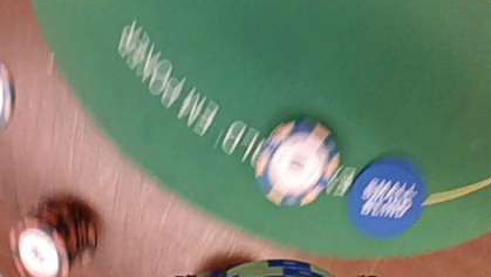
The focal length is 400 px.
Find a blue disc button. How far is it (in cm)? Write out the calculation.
Pixel: (386, 198)
Opposite edges: (356, 229), (416, 169)
Size in the image = sqrt((416 - 356)^2 + (229 - 169)^2) = 85 px
Actual size ≈ 5.0 cm
Distance = focal length * actual size / size in the image = 400 * 5.0 / 85 = 23.5 cm
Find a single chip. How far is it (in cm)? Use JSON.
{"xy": [297, 161], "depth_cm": 20.5}
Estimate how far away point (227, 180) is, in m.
0.221
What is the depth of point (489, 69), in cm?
22.7
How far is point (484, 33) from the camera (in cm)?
22.6
